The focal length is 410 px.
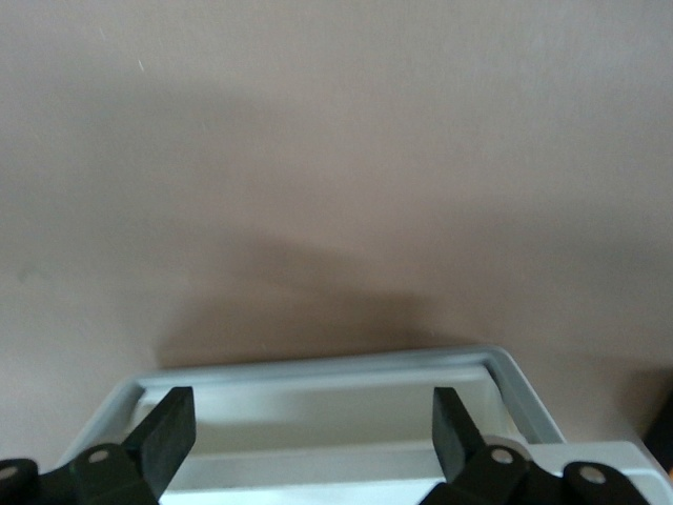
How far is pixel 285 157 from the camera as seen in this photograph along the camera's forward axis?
25.1 centimetres

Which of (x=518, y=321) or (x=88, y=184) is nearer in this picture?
(x=88, y=184)

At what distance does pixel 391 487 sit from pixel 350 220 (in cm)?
15.3

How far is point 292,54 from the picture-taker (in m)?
0.229

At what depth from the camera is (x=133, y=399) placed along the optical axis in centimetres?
29.0

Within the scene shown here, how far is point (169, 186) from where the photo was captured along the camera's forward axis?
0.857 ft

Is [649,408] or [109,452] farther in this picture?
[649,408]

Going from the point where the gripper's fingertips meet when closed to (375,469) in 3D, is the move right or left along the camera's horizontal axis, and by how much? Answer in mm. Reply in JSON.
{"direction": "right", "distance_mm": 27}

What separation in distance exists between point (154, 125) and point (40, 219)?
4.27 inches

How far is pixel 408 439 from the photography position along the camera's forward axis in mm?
299

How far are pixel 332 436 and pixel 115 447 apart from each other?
0.216m

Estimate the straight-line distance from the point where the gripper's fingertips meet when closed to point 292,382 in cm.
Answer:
13.1

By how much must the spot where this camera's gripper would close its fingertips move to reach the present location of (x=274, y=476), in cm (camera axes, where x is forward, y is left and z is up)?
(1.9, 1.9, -3.7)

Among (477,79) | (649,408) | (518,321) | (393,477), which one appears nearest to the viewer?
(393,477)

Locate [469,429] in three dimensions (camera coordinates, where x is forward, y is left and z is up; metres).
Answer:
(0.120, -0.038, -0.051)

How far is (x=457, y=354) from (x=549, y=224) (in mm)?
107

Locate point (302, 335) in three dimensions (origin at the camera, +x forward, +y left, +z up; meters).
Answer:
(0.300, 0.028, -0.057)

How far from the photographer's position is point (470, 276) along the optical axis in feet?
0.906

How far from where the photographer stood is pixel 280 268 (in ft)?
0.919

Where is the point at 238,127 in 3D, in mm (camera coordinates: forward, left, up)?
(245, 61, 78)

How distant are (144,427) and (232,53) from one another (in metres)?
0.199

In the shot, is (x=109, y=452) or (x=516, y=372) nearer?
(x=109, y=452)

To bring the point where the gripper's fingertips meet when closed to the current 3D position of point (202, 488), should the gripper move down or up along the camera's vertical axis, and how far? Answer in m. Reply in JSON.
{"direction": "down", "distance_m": 0.042}

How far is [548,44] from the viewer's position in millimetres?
221

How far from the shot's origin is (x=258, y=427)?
0.300m

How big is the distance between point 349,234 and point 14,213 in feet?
0.745

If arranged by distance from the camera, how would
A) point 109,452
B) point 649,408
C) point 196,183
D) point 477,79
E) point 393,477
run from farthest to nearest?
point 649,408 → point 196,183 → point 477,79 → point 393,477 → point 109,452
